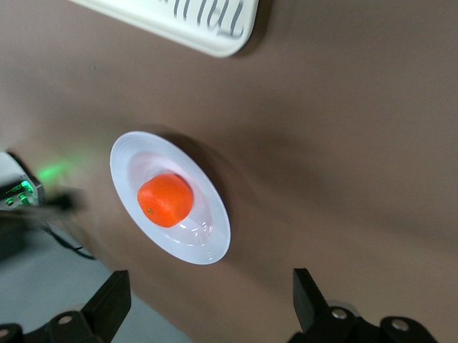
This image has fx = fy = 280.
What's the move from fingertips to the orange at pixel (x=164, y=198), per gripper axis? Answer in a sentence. My fingers reach the orange at pixel (x=164, y=198) once I move 7 cm to the left, 0 cm up and 20 cm forward.
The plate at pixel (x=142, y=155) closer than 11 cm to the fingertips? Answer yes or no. no
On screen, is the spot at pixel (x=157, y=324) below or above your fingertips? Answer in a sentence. The spot at pixel (x=157, y=324) appears below the fingertips in the picture.
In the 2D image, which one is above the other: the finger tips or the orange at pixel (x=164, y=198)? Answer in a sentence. The orange at pixel (x=164, y=198) appears above the finger tips in the 2D image.
